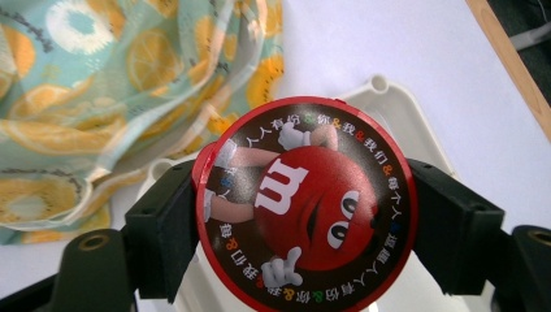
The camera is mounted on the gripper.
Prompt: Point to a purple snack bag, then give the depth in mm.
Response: I can't spot any purple snack bag.

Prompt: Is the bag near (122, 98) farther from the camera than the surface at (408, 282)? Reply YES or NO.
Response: NO

